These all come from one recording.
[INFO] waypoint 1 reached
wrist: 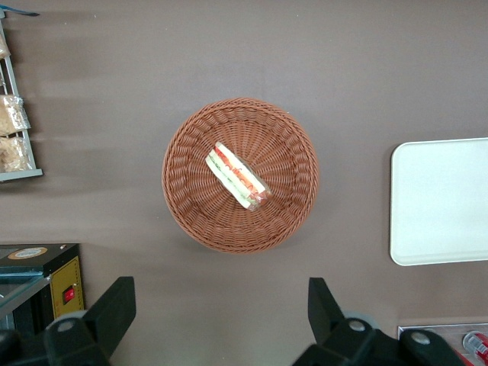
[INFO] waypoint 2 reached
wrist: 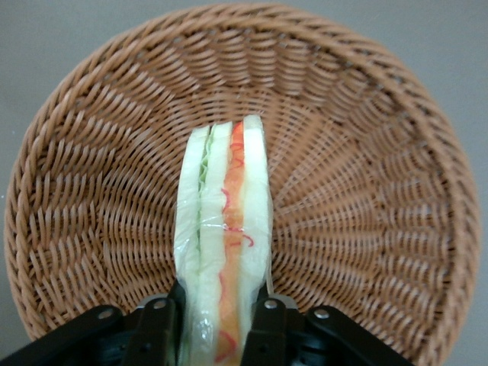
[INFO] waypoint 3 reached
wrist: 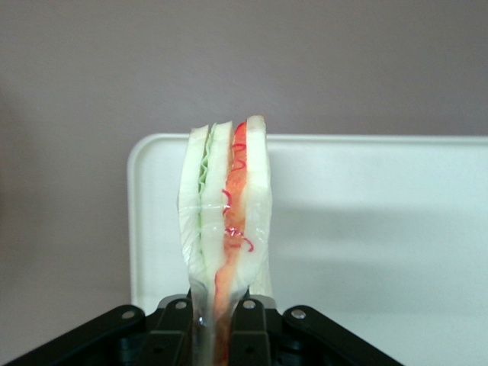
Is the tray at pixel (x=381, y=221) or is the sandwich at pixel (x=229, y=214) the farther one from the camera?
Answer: tray
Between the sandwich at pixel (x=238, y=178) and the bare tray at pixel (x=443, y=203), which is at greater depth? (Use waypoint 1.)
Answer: bare tray
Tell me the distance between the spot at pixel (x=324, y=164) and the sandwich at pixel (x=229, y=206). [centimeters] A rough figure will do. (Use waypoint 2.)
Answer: 9
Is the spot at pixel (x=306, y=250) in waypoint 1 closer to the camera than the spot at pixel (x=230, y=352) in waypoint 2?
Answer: No.
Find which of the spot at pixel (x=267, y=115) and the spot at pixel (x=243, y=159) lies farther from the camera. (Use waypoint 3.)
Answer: spot at pixel (x=267, y=115)
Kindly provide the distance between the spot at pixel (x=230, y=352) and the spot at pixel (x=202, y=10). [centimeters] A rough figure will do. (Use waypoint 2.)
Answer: 18
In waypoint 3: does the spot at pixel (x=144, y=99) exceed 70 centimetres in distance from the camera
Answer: No.
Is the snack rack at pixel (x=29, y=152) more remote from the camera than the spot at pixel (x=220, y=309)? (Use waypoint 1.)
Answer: No.
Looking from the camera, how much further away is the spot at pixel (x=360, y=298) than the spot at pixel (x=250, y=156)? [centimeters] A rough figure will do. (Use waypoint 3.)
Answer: 12
